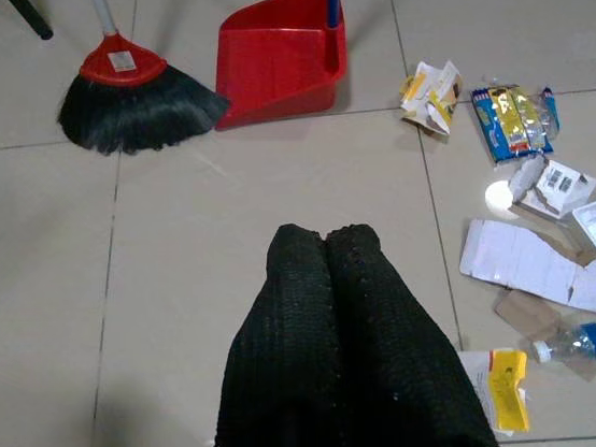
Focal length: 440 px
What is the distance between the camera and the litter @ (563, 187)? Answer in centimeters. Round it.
69cm

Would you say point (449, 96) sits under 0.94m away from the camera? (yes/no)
Yes

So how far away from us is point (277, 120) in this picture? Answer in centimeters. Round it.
80cm

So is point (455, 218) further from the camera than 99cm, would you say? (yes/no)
No

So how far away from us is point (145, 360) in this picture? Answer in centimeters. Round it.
69cm

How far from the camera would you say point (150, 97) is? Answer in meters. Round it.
0.77m

